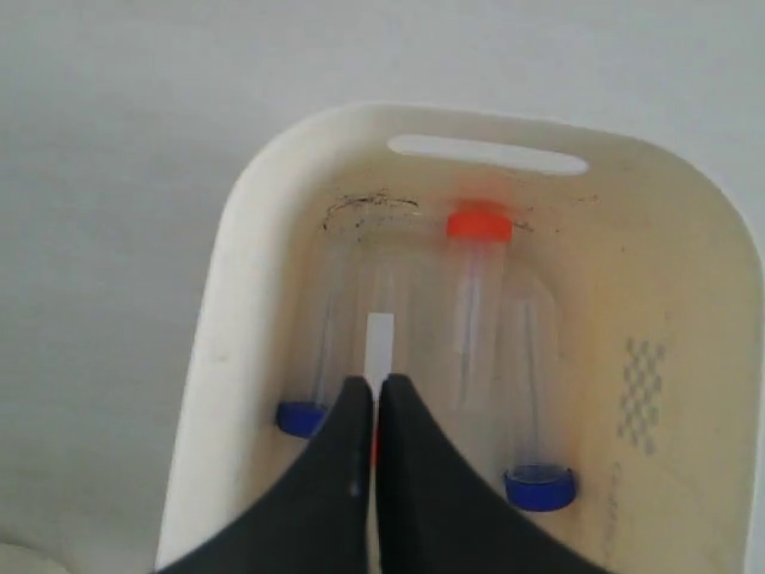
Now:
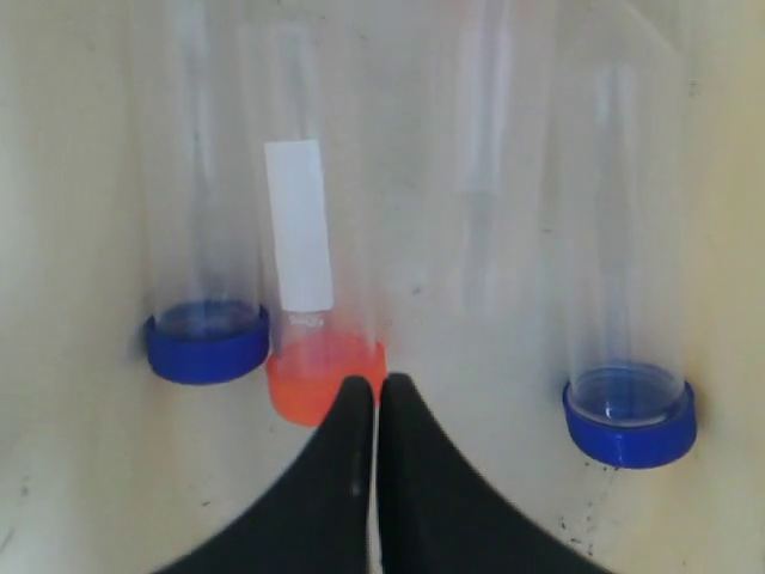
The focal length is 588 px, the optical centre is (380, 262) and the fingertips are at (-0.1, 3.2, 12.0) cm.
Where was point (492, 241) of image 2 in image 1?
[469, 379]
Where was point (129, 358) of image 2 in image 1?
[269, 418]
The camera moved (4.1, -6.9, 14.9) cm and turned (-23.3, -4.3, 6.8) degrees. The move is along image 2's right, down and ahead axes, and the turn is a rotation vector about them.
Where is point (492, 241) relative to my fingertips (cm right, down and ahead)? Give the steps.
Match in image 1: (469, 379)
Lens distortion: small
Corrected for the turn = (469, 379) rotated by (23.3, 4.3, -6.8) degrees = (515, 122)
Parallax in y = 122 - 241 = -119 px
Pixels from centre = 122 - 262 = -140 px
Depth = (focal length * move down - pixels from centre * move ahead) / parallax = (588 * (-6.9) - (-140) * 14.9) / (-119) = (-4057.2 - (-2086)) / (-119) = -1971.2 / (-119) = 16.6 cm
Right of the camera = (x - centre x) * depth / focal length = (492 - 380) * 16.6 / 588 = 3.2 cm
Down from the camera = (y - centre y) * depth / focal length = (241 - 262) * 16.6 / 588 = -0.6 cm
Offset = (right, down, depth) - fingertips = (3.2, -0.6, 16.6) - (-0.1, 3.2, 12.0) = (3.3, -3.8, 4.6) cm
If I closed now, would that point be between the fingertips? no
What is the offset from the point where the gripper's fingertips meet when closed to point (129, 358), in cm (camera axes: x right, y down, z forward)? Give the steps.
Match in image 1: (269, 418)
Lens distortion: small
Corrected for the turn = (269, 418) rotated by (23.3, 4.3, -6.8) degrees = (321, 184)
Parallax in x = 321 - 129 = 192 px
Pixels from centre = 321 - 380 = -59 px
Depth = (focal length * move right - pixels from centre * move ahead) / parallax = (588 * 4.1 - (-59) * 14.9) / 192 = (2410.8 - (-879.1)) / 192 = 3289.9 / 192 = 17.1 cm
Right of the camera = (x - centre x) * depth / focal length = (129 - 380) * 17.1 / 588 = -7.3 cm
Down from the camera = (y - centre y) * depth / focal length = (358 - 262) * 17.1 / 588 = 2.8 cm
Offset = (right, down, depth) - fingertips = (-7.3, 2.8, 17.1) - (-0.1, 3.2, 12.0) = (-7.2, -0.4, 5.1) cm
If I closed now, would that point be between the fingertips? no
